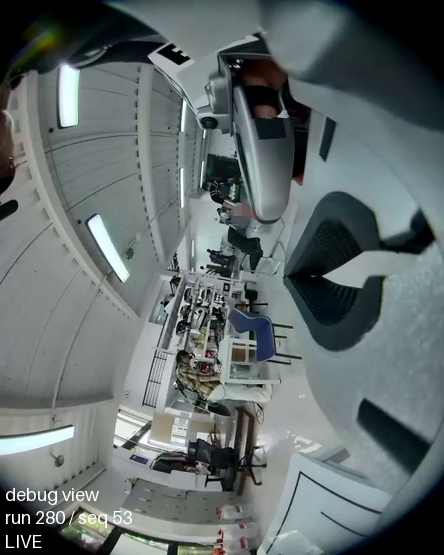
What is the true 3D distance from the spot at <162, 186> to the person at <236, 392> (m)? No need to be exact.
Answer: Around 4.7 metres, point to point.
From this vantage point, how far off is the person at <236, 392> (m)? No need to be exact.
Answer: Maybe 1.4 metres.
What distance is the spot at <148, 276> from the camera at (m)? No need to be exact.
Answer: 3.5 metres, roughly.
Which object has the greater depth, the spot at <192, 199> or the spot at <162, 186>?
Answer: The spot at <192, 199>.
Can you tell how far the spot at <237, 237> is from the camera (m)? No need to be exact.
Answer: About 2.1 metres from the camera.
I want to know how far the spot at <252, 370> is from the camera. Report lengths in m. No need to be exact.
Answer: Roughly 2.2 metres from the viewpoint.
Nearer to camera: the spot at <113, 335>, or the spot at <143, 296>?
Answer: That's the spot at <113, 335>.
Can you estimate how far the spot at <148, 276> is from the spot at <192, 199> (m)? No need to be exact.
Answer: About 3.2 metres.
